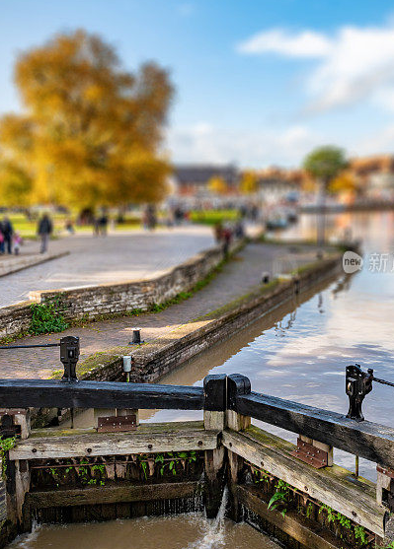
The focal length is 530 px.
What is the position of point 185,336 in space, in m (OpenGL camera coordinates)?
(-0.26, -1.43, -12.21)

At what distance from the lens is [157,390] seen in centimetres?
725

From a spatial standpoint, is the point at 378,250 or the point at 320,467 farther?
the point at 378,250

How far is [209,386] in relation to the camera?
7.25 meters

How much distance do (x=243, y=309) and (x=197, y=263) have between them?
13.5ft

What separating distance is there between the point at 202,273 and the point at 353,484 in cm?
1493

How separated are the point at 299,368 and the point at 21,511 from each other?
717 centimetres

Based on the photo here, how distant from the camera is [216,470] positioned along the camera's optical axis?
24.3 ft

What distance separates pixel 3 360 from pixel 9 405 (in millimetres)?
2874

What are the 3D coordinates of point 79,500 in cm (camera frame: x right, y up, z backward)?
(-157, -304, -724)

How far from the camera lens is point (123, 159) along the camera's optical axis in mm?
34036

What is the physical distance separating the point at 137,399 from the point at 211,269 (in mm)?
15914

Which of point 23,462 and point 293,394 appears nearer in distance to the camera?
point 23,462

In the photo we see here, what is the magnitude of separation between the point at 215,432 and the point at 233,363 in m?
5.72

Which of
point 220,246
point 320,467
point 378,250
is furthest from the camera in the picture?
point 378,250

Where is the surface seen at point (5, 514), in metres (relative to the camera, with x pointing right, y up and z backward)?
(-2.40, -3.02, -6.81)

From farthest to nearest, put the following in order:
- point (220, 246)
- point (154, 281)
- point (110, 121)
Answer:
point (110, 121), point (220, 246), point (154, 281)

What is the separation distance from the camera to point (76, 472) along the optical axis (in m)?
7.35

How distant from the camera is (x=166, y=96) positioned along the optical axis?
1445 inches

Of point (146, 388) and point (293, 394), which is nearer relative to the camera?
point (146, 388)

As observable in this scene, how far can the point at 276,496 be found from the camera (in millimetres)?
6708

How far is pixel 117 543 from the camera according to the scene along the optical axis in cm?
680

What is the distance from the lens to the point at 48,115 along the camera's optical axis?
3404 cm
